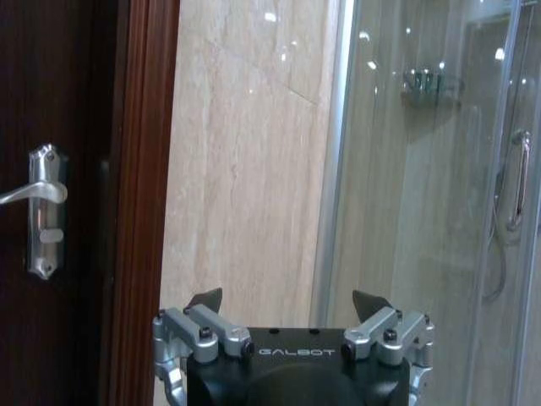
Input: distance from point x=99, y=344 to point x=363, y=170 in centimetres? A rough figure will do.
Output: roughly 65 centimeters
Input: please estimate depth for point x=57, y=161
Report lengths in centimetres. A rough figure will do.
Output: Around 38 centimeters.
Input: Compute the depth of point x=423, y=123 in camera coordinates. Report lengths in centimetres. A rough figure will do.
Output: 67 centimeters.
